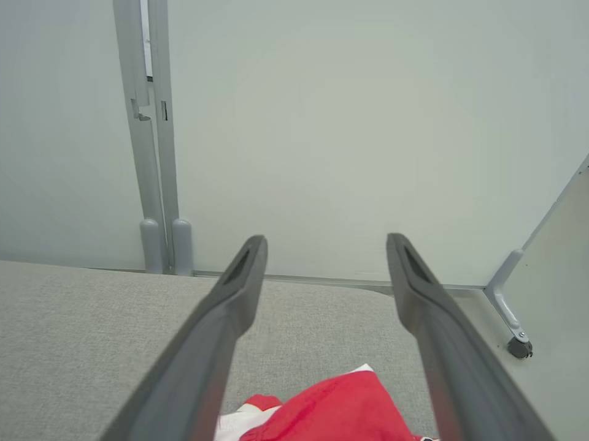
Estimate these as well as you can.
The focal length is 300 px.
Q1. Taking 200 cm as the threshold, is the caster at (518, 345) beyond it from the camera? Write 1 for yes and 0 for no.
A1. 0

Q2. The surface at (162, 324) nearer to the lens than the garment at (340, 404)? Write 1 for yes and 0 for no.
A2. 0

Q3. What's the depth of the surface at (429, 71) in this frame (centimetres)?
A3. Roughly 53.8 cm from the viewpoint.

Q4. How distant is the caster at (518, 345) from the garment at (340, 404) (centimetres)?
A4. 85.7 cm or so.

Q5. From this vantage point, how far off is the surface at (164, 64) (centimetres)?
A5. Around 51.9 cm.

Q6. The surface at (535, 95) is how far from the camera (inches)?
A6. I'd say 22.1 in.

